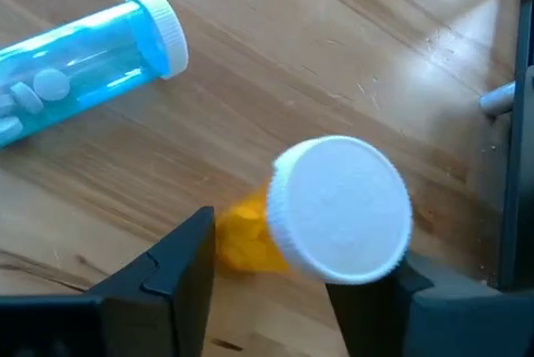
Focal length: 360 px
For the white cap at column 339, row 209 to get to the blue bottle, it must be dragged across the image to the left.
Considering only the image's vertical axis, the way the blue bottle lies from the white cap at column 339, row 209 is up.
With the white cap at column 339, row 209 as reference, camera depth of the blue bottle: farther.
